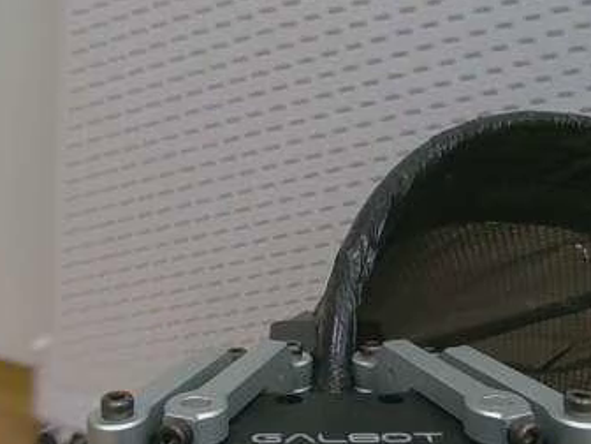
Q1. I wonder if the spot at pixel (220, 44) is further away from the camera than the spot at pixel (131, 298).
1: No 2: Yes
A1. 1

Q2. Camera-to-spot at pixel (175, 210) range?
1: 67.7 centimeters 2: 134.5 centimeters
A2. 1

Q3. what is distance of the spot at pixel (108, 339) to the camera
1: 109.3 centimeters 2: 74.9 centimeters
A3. 2

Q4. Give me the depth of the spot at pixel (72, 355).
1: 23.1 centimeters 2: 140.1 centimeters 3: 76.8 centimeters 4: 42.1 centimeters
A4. 3

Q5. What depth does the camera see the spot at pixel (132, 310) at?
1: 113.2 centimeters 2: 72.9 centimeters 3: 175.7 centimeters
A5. 2

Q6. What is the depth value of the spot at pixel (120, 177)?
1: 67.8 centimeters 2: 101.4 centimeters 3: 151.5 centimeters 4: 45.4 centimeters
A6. 1

